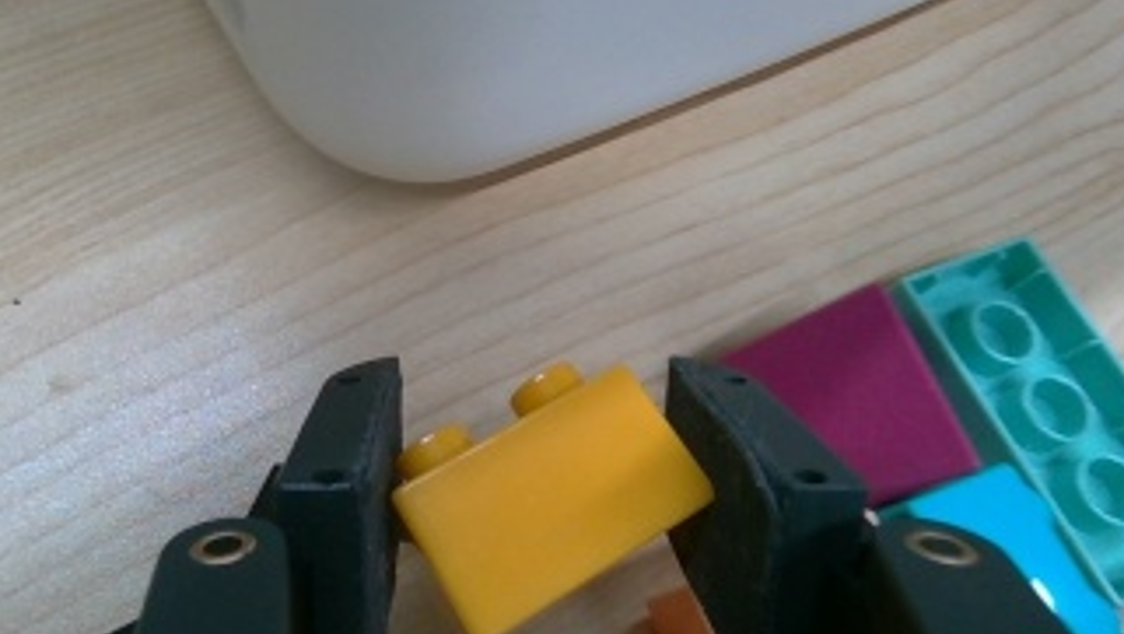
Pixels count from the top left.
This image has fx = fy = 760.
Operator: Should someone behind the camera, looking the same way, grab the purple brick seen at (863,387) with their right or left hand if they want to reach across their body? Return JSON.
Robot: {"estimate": "left"}
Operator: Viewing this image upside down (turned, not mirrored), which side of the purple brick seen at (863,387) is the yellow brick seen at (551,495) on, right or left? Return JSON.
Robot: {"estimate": "right"}
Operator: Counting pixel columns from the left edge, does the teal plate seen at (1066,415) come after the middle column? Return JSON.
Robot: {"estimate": "yes"}
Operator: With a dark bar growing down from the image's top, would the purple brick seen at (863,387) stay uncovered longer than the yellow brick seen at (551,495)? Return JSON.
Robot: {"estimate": "no"}
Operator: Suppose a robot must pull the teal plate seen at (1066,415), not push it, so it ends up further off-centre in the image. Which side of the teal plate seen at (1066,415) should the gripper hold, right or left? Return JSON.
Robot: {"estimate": "right"}
